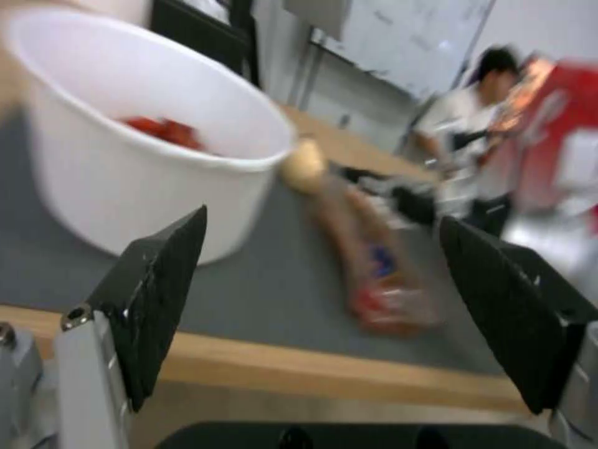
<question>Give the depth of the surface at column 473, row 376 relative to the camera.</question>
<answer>approximately 356 mm</answer>
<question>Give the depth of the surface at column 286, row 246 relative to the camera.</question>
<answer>approximately 373 mm</answer>
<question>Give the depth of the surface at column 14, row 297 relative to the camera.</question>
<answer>approximately 189 mm</answer>
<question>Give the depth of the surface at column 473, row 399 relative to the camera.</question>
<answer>approximately 332 mm</answer>
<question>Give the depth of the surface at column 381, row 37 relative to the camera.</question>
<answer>approximately 2892 mm</answer>
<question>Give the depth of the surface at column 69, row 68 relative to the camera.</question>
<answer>approximately 291 mm</answer>
